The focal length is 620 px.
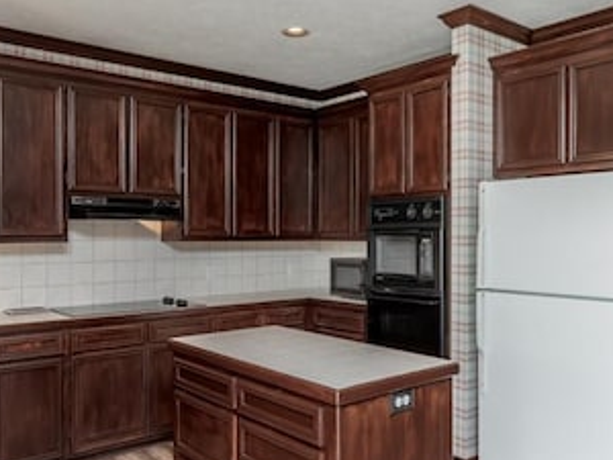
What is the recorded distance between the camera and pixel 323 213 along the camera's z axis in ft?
16.8

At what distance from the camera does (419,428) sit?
2.21 m

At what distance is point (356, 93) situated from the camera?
16.7 ft

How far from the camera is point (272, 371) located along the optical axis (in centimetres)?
223

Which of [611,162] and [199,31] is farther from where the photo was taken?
[199,31]

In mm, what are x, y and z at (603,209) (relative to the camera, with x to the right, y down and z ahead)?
(1364, -93, 2777)

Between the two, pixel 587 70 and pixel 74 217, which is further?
pixel 74 217

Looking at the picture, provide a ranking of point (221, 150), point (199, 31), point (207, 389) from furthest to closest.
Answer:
point (221, 150)
point (199, 31)
point (207, 389)

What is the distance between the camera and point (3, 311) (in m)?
3.99

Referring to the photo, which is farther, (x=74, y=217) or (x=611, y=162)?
(x=74, y=217)

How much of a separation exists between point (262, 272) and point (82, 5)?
8.51 feet

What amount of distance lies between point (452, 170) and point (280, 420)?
1.93 m

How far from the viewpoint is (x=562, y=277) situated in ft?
9.65

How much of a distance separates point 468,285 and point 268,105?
7.28 ft

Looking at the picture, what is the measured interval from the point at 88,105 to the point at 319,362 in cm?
255

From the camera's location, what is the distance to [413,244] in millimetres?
3713

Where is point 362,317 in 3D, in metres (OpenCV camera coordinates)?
(0.41, 0.64, 4.46)

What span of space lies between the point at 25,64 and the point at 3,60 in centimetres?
12

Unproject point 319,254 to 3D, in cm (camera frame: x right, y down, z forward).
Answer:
(13, 22, 560)

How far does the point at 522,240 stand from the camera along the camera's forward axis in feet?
10.3

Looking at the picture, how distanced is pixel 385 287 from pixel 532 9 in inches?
72.2

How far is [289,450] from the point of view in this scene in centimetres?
217

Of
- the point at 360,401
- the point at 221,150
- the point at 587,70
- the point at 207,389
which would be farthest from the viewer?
the point at 221,150
